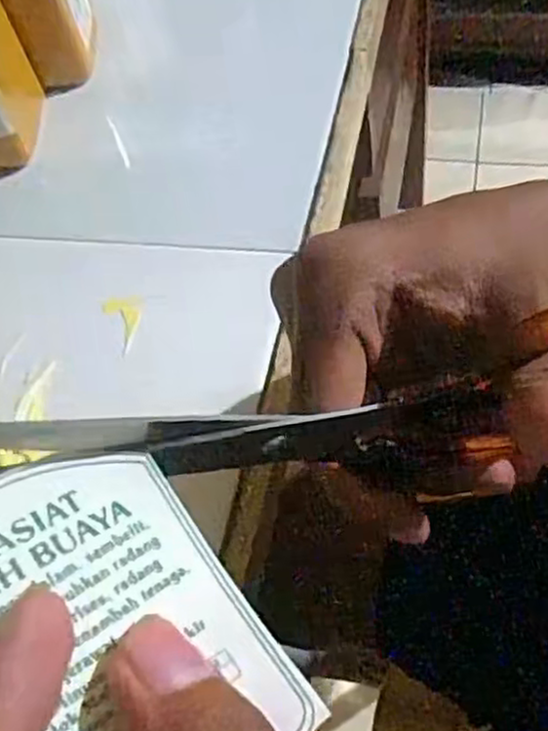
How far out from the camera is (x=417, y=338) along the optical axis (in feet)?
0.612

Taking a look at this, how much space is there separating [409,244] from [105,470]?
10.0 cm

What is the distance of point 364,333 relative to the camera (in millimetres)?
188

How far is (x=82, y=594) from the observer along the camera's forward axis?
0.132 m

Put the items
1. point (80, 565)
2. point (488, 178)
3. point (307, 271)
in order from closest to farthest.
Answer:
point (80, 565), point (307, 271), point (488, 178)

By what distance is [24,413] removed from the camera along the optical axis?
0.291m

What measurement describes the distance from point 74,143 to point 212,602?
0.515 meters

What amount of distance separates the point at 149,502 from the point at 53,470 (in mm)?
19

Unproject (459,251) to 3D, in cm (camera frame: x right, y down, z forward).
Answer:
(5.1, -3.1, 19.1)

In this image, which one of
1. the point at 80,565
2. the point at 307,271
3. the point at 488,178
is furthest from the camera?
the point at 488,178

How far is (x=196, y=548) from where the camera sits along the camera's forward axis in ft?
0.469

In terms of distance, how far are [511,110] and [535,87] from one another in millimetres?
83

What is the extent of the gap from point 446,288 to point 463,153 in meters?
1.417

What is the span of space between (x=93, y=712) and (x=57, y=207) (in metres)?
0.524

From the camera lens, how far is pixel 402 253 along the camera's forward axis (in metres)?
0.189

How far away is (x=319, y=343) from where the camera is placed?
0.191m

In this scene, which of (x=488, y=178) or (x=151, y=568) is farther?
(x=488, y=178)

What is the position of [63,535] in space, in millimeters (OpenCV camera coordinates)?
(-38, 32, 135)

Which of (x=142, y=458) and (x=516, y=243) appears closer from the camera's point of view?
(x=142, y=458)

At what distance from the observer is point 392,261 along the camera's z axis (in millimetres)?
187

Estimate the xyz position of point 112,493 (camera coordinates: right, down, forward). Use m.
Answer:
(-0.031, 0.025, 0.141)

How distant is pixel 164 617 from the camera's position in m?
0.136

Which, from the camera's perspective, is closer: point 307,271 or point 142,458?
point 142,458
